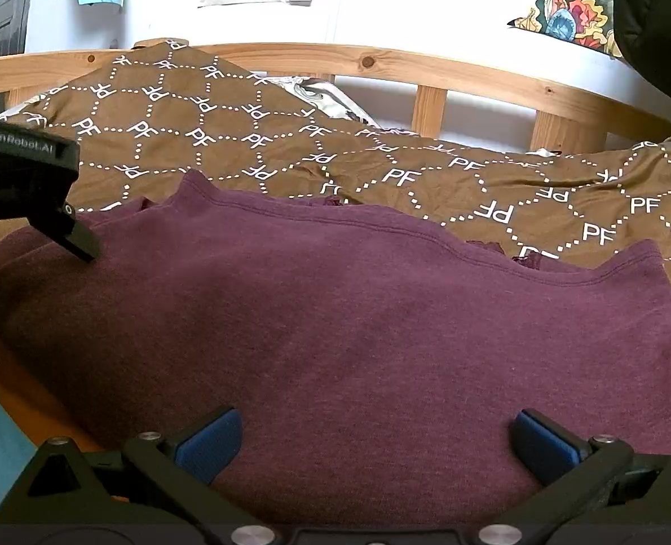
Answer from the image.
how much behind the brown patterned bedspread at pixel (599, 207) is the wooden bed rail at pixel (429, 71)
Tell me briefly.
The wooden bed rail at pixel (429, 71) sits 9.5 in further back.
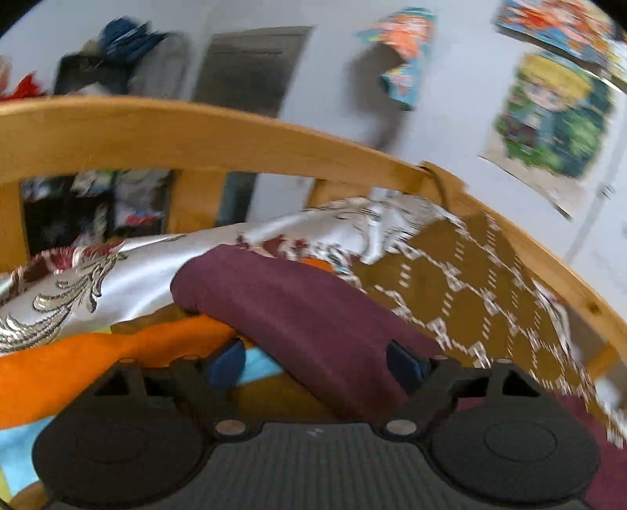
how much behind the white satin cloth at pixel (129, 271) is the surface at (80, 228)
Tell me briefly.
The surface at (80, 228) sits 35.3 in further back.
